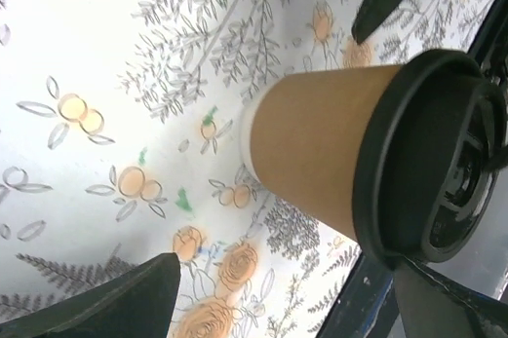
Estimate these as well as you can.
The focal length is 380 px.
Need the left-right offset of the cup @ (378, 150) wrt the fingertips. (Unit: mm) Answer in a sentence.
Measured left/right from the fingertips, the cup @ (378, 150) sits 30 millimeters to the right.
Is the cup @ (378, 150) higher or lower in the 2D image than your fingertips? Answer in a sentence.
The cup @ (378, 150) is higher in the 2D image.
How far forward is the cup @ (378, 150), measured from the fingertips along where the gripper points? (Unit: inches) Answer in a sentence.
Counting only the direction the gripper points, the cup @ (378, 150) is ahead of the jaw tips by 0.6 inches.
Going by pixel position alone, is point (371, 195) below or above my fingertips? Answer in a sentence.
In the camera image, point (371, 195) is above the fingertips.
